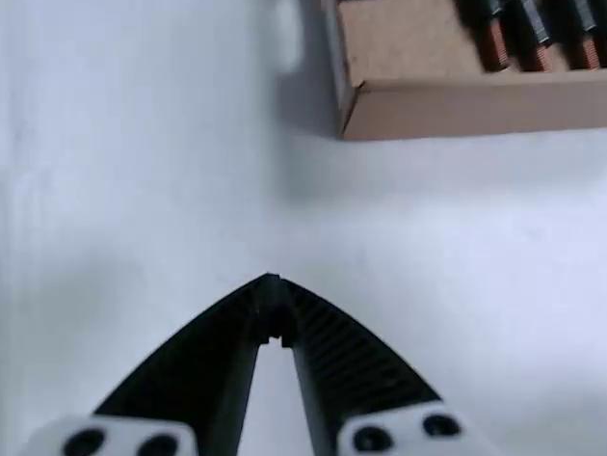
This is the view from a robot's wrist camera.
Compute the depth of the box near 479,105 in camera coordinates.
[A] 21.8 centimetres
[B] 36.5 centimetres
A
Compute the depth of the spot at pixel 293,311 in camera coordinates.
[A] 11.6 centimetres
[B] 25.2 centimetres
A
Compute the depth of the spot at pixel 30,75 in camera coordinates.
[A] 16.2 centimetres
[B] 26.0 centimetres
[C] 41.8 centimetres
B
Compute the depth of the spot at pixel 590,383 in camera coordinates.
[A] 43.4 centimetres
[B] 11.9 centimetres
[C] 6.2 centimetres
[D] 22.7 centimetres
D
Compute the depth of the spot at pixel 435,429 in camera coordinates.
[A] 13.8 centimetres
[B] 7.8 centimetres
B
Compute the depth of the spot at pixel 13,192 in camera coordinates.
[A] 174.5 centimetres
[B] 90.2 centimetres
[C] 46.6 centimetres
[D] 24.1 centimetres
D
